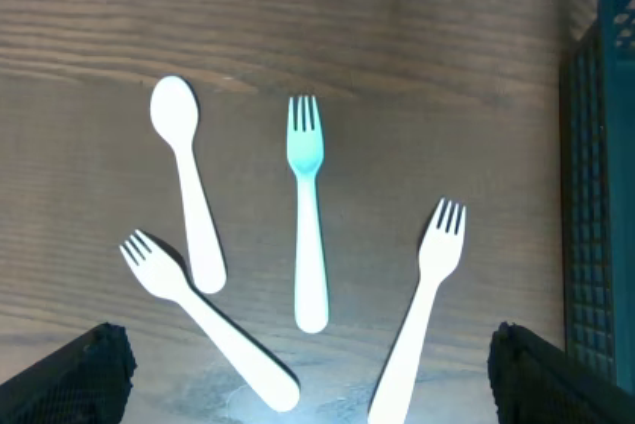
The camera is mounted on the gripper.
Question: How far left/right must the TCP travel to sit in line with the white fork @ (157, 269)?
[A] 0.101 m to the right [B] 0.101 m to the left
Answer: B

Question: What's the forward offset of the white spoon @ (173, 110) from the fingertips along the tool axis?
[A] 0.057 m [B] 0.125 m [C] 0.273 m
Answer: C

Question: For alignment with the white spoon @ (173, 110), is a left correction of the hand required?
[A] No [B] Yes
Answer: B

Question: Sideways move to line up with the teal fork @ (306, 140), please.
Answer: 0.001 m to the right

